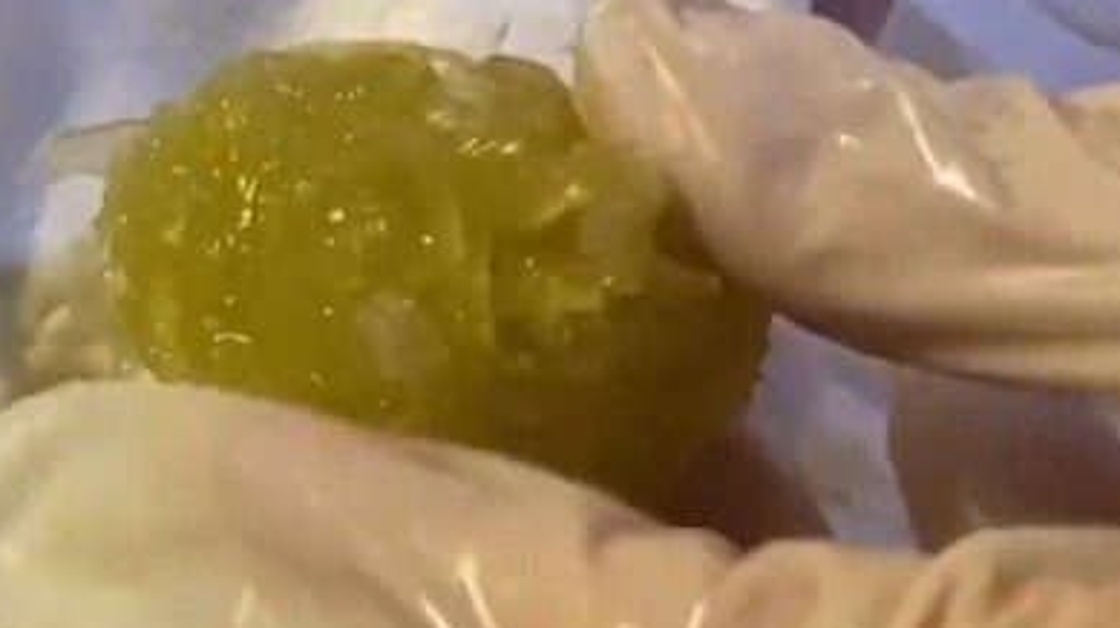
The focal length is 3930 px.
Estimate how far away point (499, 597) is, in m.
0.25
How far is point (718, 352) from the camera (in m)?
0.28
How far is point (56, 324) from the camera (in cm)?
30.6
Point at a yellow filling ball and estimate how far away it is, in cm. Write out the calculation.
Position in the image: (430, 263)
Opposite edges: (113, 165), (758, 367)
Size in the image = √((758 − 113)² + (367 − 165)²) = 676 px
Physical size ≈ 4.6 cm
Distance = focal length × physical size ÷ size in the image = 3930 × 4.6 ÷ 676 = 26.7 cm
